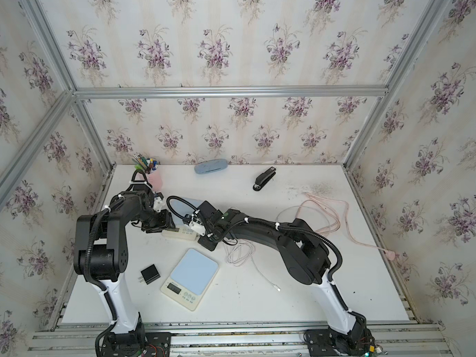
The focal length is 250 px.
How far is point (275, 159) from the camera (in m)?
1.25
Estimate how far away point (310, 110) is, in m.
1.06
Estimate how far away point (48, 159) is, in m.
0.84
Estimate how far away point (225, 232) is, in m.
0.69
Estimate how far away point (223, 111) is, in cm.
105.7
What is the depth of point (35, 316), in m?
0.77
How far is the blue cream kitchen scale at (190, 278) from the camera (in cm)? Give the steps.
Real size ~ 13.6 cm
Endpoints: (173, 268), (208, 288)
Apparent size = sqrt((208 - 173)**2 + (288 - 268)**2) = 40 px
Depth = focal length * real size / apparent size = 250 * 13.6 / 40 = 85.0 cm
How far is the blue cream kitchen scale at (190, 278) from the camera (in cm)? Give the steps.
Real size ~ 17.8 cm
Endpoints: (176, 302), (203, 254)
Apparent size = sqrt((203 - 176)**2 + (302 - 254)**2) = 55 px
Depth = focal length * real size / apparent size = 250 * 17.8 / 55 = 80.9 cm
